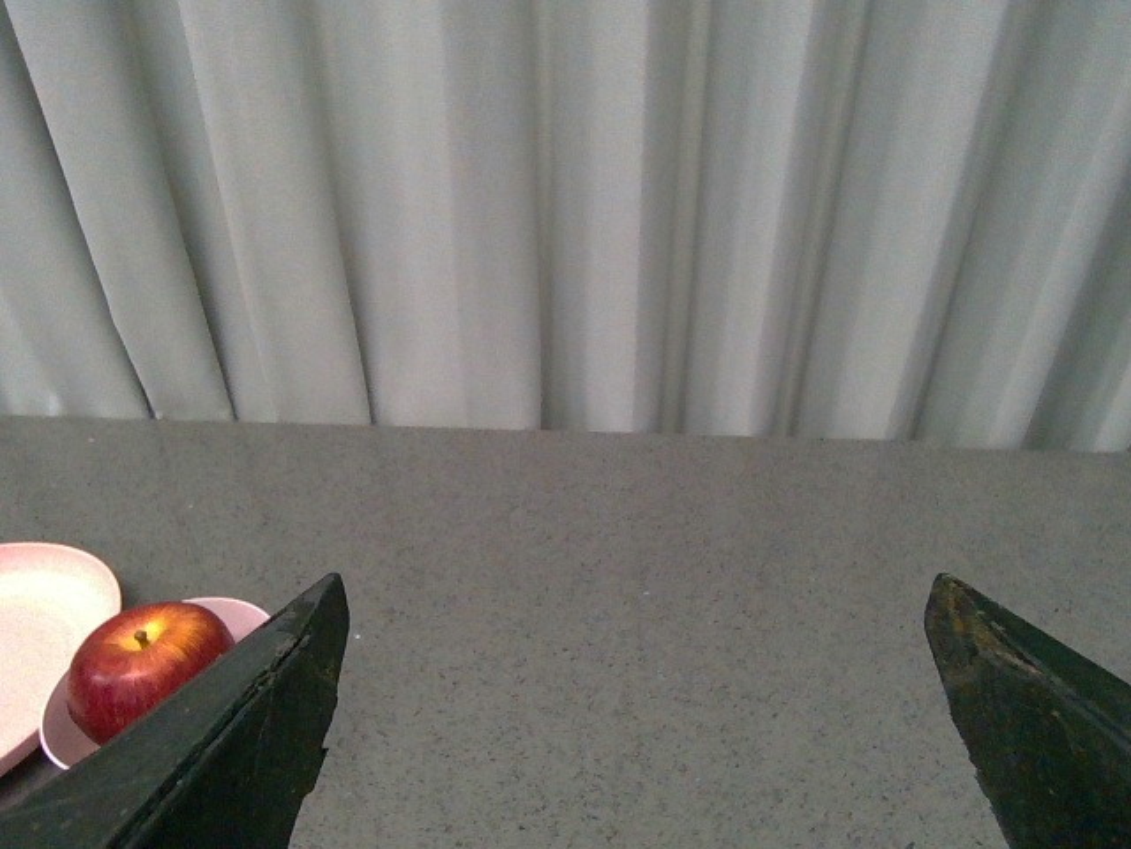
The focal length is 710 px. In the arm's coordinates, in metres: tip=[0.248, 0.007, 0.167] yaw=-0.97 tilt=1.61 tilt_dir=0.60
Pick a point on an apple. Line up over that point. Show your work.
Apple: at (142, 667)
Going straight down, the gripper lands: below the image
Gap right in the image ~ -0.222 m
Gap up in the image ~ 0.173 m
Image right, in the arm's axes = (cos(yaw), sin(yaw)) = (cos(-0.97), sin(-0.97)) = (0.565, -0.825)
Image up, in the arm's axes = (-sin(yaw), cos(yaw)) = (0.825, 0.565)
Move = gap right * image right + gap up * image up = -0.222 * (0.565, -0.825) + 0.173 * (0.825, 0.565) = (0.017, 0.281) m
Target = tip + move = (0.248, 0.007) + (0.017, 0.281) = (0.265, 0.288) m
Length of the move = sqrt(0.017**2 + 0.281**2) = 0.282 m
Lined up before moving (within 0.02 m)? 0.282 >= 0.02, so no
